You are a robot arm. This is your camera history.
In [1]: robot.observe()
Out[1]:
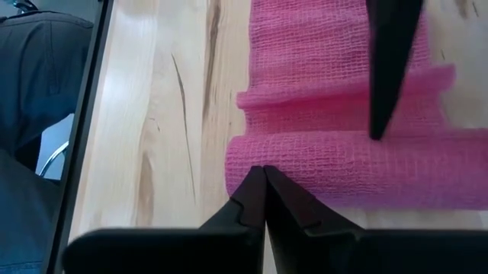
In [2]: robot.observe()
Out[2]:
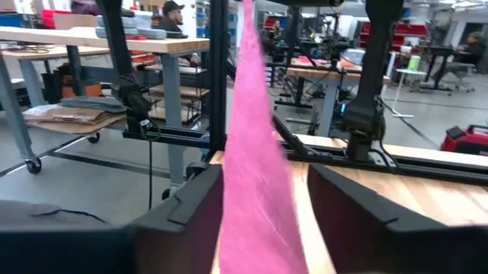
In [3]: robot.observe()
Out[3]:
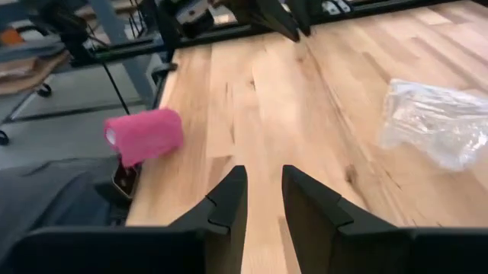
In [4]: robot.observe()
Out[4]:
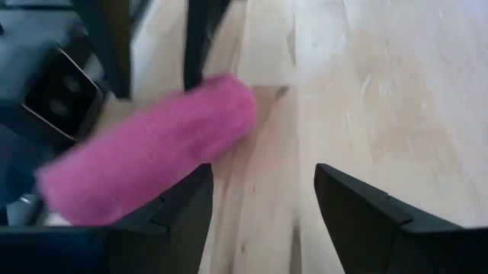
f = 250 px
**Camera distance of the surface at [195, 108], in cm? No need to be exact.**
12 cm

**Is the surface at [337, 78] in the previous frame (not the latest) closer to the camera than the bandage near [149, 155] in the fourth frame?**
No

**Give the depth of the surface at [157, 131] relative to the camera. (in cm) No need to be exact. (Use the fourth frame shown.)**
12 cm

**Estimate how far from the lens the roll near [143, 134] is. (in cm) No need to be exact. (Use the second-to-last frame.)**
33 cm

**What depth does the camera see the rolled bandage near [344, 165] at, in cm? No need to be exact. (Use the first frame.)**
10 cm

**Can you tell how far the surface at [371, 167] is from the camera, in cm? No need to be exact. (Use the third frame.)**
31 cm

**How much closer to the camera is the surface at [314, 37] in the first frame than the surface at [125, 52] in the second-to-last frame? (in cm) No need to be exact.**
50 cm

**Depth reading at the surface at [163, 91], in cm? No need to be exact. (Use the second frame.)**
173 cm

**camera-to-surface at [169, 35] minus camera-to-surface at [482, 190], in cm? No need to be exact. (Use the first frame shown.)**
9 cm

